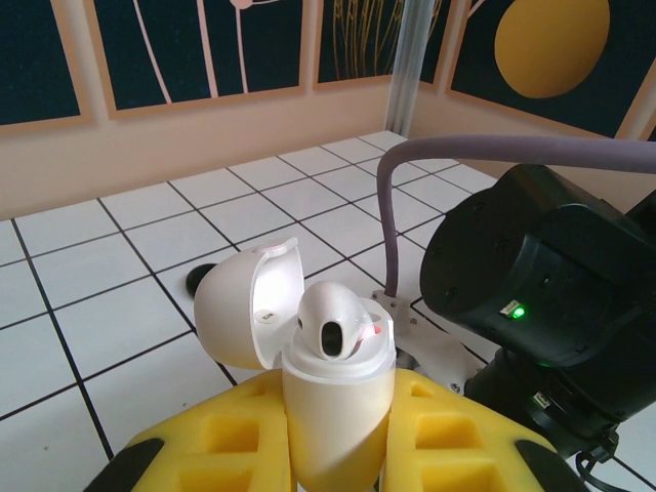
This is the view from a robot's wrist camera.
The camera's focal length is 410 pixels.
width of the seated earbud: 0.013 m
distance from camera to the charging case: 0.069 m
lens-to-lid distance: 0.070 m
